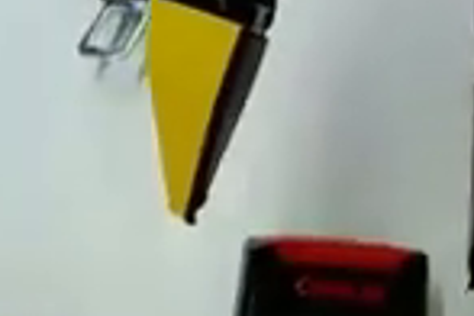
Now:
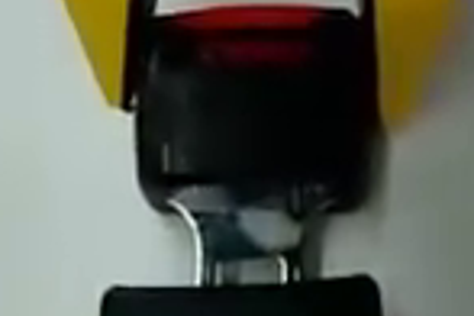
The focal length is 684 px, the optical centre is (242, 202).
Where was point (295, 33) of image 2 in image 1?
moved
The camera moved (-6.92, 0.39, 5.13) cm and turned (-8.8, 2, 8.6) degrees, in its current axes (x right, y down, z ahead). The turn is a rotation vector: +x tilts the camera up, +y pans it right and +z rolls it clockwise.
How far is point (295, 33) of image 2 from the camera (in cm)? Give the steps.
Same point in image 1: it moved, so can't triangulate
Estimated depth ~ 14.0 cm
